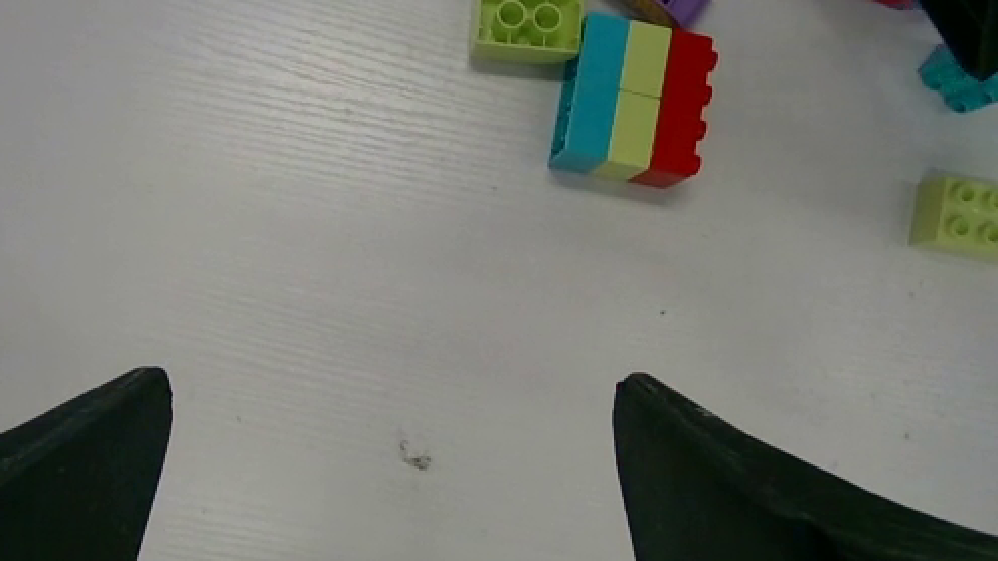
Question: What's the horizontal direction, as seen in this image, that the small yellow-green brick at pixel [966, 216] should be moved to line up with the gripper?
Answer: Left.

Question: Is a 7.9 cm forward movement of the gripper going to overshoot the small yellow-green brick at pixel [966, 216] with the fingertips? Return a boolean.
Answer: False

